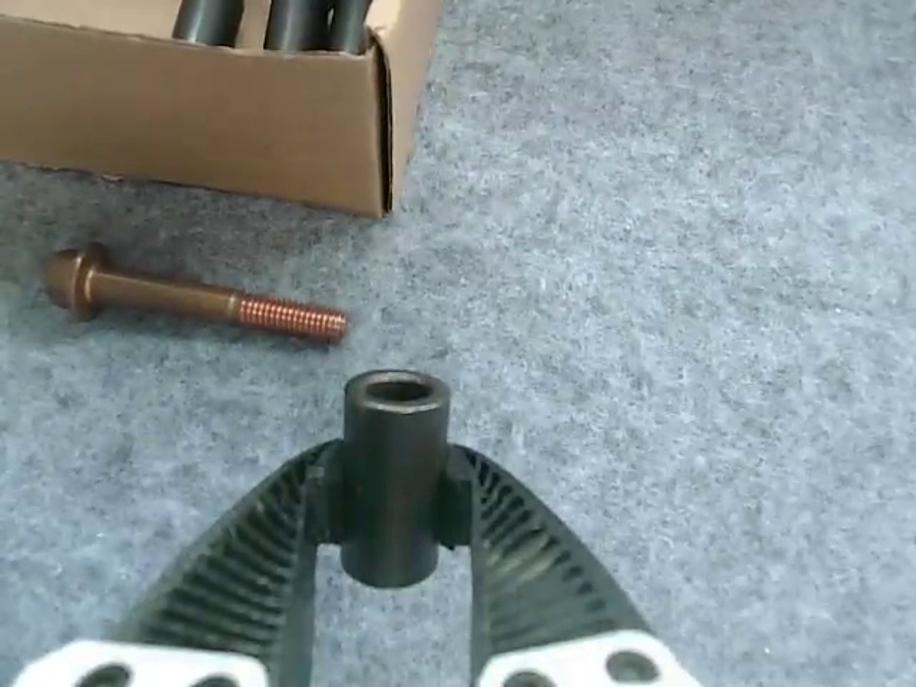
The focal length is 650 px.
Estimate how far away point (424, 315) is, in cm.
17.5
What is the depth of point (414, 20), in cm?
15.8
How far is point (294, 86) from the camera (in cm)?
14.0
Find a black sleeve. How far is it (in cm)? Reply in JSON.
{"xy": [392, 473], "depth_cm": 11.0}
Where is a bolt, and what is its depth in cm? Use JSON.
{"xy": [193, 299], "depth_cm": 16.3}
